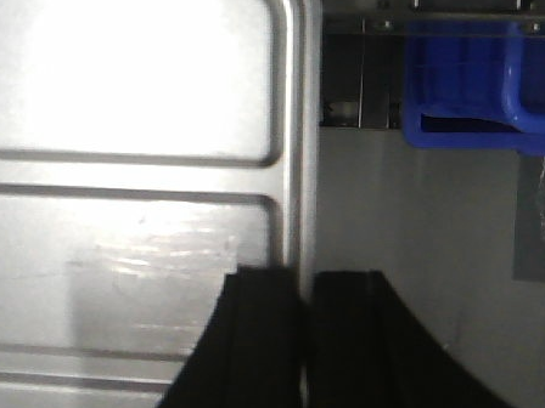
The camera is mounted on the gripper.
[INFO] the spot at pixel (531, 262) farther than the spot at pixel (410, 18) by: 687 millimeters
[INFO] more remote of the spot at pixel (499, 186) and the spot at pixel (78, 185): the spot at pixel (499, 186)
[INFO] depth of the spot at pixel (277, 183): 132 millimeters
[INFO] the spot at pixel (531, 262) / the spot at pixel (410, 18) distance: 783 millimeters
